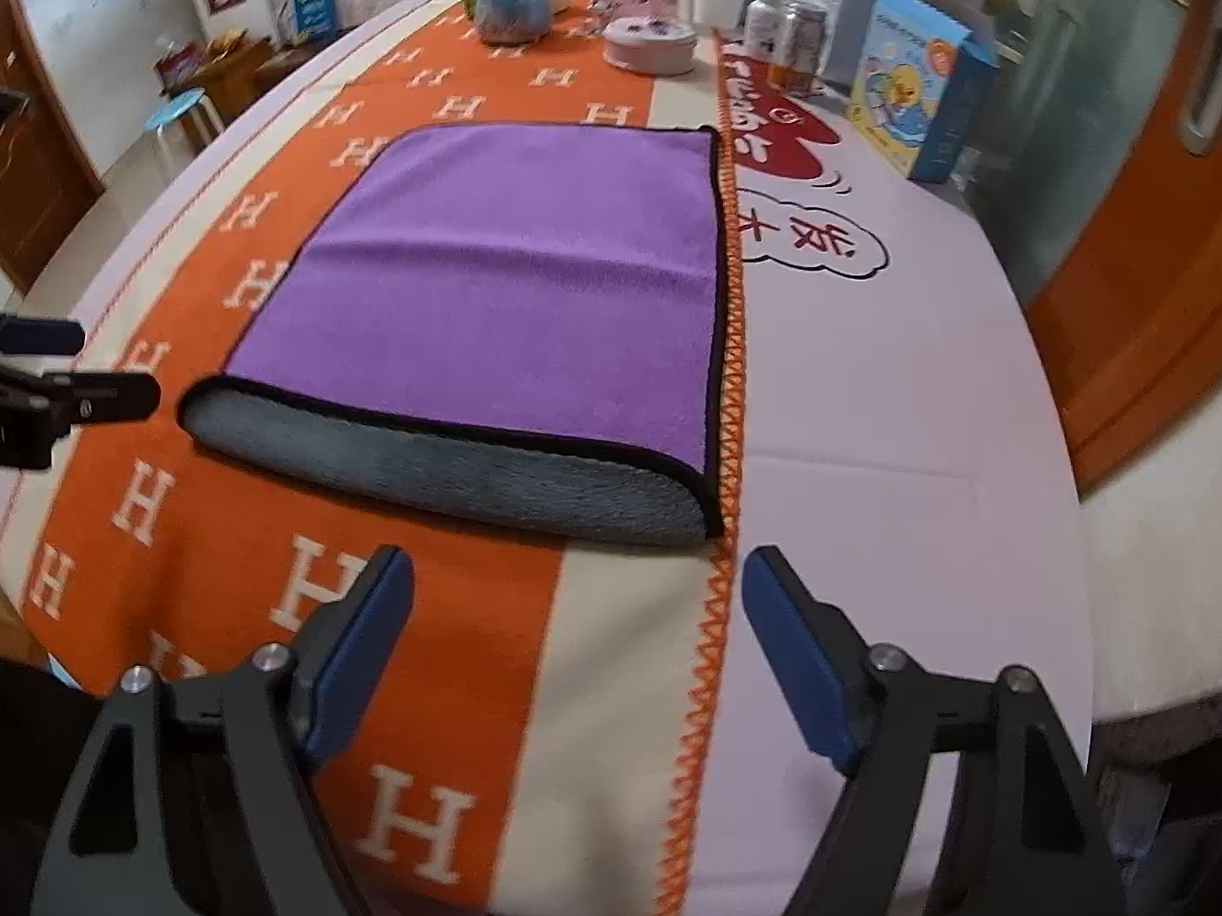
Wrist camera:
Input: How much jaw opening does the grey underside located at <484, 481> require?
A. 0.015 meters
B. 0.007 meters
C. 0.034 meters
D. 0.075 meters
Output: C. 0.034 meters
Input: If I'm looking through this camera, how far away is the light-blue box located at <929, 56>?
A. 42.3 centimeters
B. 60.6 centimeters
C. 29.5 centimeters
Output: C. 29.5 centimeters
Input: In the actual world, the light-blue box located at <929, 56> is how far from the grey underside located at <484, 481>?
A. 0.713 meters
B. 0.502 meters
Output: B. 0.502 meters
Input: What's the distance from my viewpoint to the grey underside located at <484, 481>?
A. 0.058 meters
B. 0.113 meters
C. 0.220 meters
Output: C. 0.220 meters
